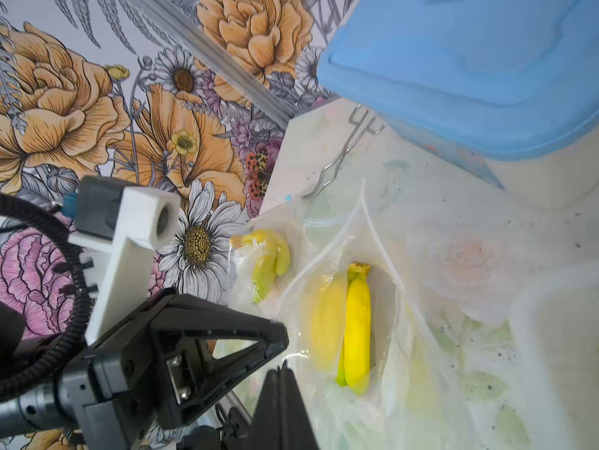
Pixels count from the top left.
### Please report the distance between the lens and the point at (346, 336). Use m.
Approx. 0.364 m

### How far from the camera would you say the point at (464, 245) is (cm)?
Approx. 34.2 cm

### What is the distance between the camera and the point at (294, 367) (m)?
Approx. 0.451 m

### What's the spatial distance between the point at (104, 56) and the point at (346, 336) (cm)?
Approx. 71.1 cm

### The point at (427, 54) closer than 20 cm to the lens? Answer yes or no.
No

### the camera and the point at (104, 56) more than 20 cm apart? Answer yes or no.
Yes

